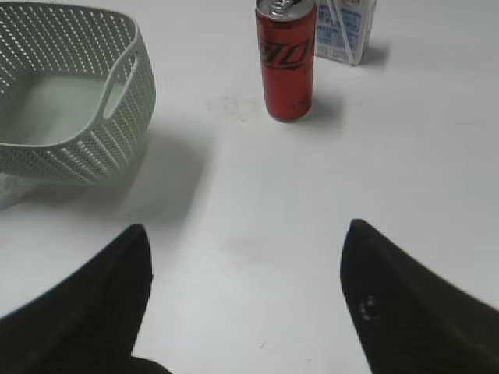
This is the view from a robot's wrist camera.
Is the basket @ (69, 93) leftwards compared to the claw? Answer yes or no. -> Yes.
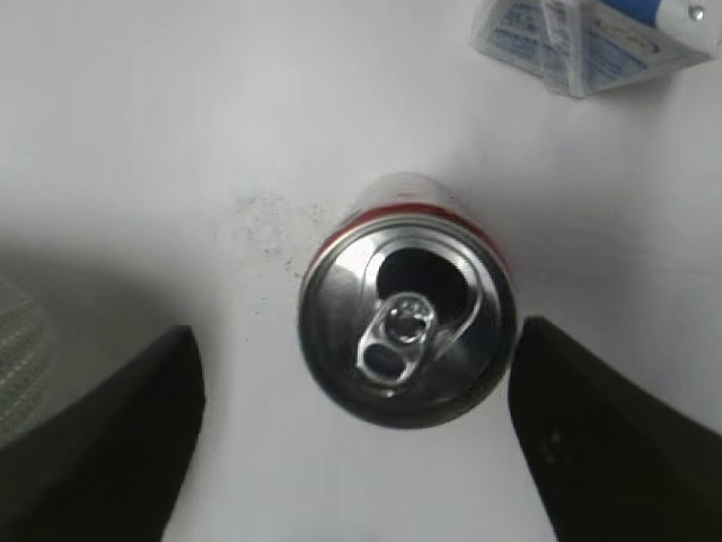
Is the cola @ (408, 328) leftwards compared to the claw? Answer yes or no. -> No.
